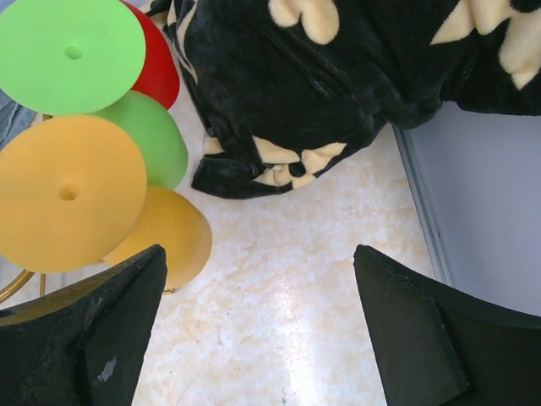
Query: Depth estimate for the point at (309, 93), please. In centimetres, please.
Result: 38.5 cm
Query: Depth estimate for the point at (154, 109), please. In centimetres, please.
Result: 26.0 cm
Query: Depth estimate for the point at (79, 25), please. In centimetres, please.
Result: 17.2 cm
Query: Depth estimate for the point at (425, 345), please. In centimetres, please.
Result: 8.5 cm
